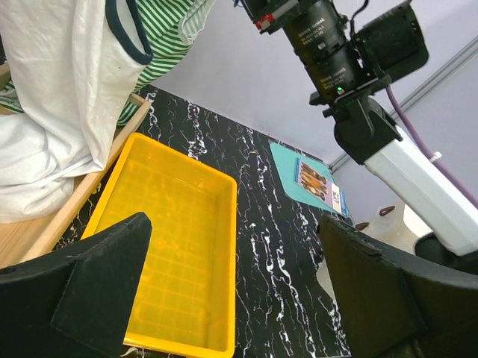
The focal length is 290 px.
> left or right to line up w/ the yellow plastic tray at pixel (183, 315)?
The yellow plastic tray? left.
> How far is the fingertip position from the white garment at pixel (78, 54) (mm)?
The fingertips are 370 millimetres from the white garment at pixel (78, 54).
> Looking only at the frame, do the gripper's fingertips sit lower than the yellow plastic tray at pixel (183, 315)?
No.
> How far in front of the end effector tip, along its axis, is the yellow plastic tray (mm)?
55 millimetres more.
